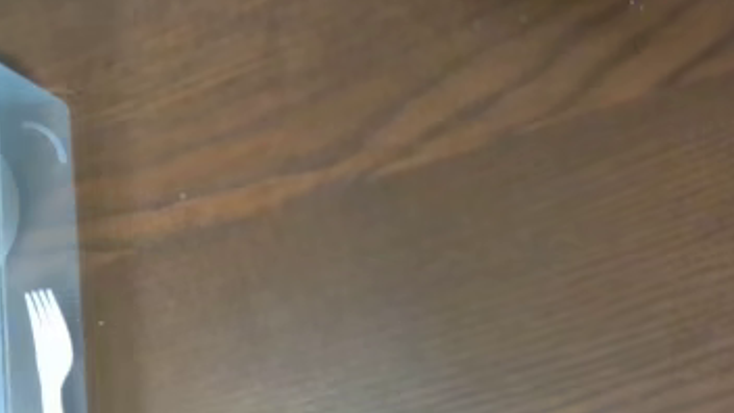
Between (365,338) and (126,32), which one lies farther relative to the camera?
(126,32)

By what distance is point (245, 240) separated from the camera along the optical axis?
1.195 ft

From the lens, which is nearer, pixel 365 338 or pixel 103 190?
pixel 365 338

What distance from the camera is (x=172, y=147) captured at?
0.375 m

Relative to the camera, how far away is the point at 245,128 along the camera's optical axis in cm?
37.0

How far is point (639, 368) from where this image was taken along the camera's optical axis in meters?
0.335

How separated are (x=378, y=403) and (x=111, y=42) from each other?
25.5cm

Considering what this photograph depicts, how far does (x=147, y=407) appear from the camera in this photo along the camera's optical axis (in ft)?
1.186

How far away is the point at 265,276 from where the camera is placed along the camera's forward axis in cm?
36.1

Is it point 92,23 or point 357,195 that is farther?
point 92,23

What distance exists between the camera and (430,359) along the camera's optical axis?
346 mm

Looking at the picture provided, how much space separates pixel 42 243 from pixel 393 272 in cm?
18.7

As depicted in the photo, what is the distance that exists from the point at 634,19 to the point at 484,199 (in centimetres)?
11.1

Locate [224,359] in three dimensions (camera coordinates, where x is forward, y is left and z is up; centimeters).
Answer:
(35.9, 7.8, -8.3)

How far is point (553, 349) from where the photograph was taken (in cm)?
34.1

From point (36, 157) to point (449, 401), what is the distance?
0.821 feet

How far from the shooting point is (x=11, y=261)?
0.307 m

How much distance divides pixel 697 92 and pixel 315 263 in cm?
19.9

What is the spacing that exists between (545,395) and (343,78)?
0.189 meters

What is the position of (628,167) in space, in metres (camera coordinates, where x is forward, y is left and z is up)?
(0.345, -0.122, 0.018)

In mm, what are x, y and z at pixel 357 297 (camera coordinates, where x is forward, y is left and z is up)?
(354, 6, -47)
